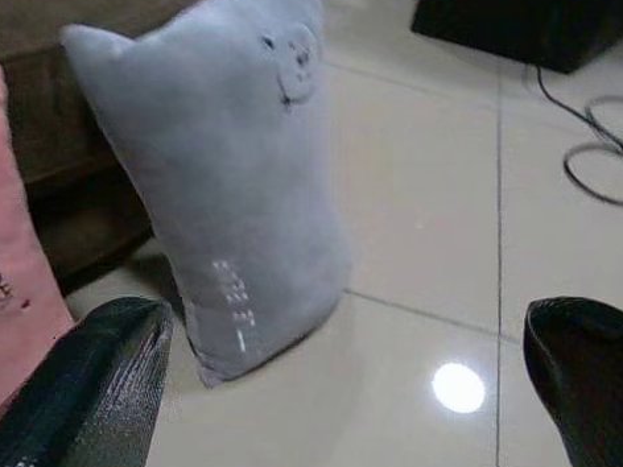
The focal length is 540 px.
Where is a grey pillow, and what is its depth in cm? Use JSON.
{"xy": [210, 103], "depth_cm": 45.4}
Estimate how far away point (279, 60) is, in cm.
48.5
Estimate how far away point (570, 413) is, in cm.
9.0
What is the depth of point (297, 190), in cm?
55.1
